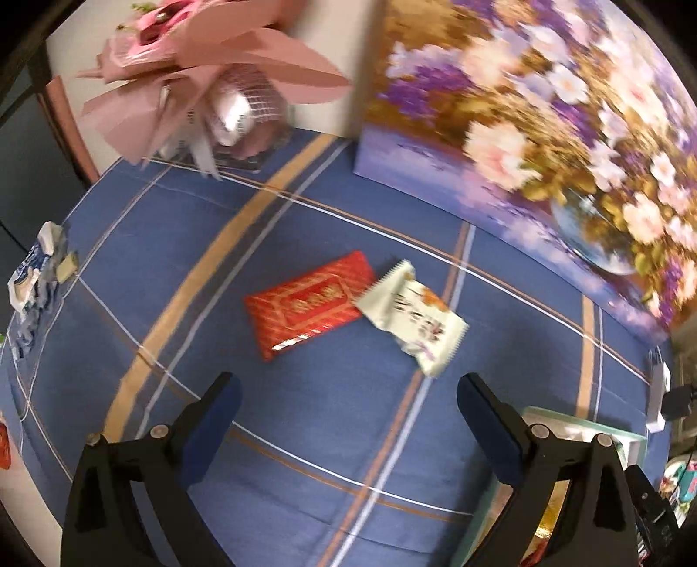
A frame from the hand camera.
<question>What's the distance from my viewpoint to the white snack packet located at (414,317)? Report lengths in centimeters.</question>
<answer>21.0 centimeters</answer>
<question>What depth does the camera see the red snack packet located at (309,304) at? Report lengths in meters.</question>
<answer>0.219 meters</answer>
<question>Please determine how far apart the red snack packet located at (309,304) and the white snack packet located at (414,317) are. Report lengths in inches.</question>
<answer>3.4 inches</answer>
